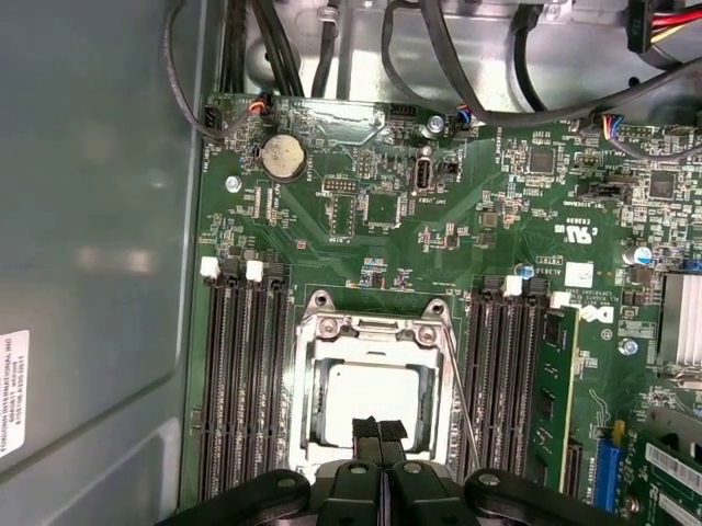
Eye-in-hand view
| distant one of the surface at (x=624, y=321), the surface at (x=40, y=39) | The surface at (x=624, y=321) |
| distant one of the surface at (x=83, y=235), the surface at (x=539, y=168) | The surface at (x=539, y=168) |
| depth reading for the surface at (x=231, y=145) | 21cm |
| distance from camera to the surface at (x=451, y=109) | 19cm |
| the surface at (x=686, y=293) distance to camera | 20cm |
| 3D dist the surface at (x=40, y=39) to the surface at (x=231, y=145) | 10cm |
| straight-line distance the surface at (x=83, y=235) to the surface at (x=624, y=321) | 23cm |
